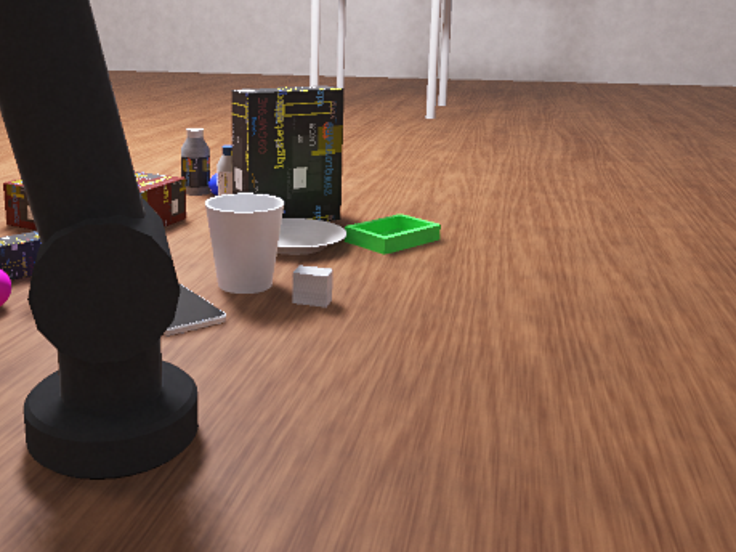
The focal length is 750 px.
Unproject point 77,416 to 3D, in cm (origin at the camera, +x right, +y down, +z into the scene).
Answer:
(-20.3, 9.8, 51.4)

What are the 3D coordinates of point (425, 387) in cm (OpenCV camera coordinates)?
(4.7, 9.3, 66.5)

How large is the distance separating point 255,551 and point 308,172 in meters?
0.731

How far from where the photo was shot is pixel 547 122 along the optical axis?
232.9 centimetres

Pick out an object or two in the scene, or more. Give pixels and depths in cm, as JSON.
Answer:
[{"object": "plate", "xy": [307, 235], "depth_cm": 107.0}, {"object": "block", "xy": [311, 286], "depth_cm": 82.0}, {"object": "bottle", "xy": [196, 162], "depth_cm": 127.3}]

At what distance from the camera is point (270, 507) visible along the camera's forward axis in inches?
19.49

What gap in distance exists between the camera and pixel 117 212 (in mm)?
480

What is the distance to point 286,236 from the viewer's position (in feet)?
3.477

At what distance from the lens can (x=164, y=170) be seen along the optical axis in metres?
1.488

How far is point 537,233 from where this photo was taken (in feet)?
3.746

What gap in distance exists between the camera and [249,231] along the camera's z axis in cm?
81.7

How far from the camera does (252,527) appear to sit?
476 millimetres
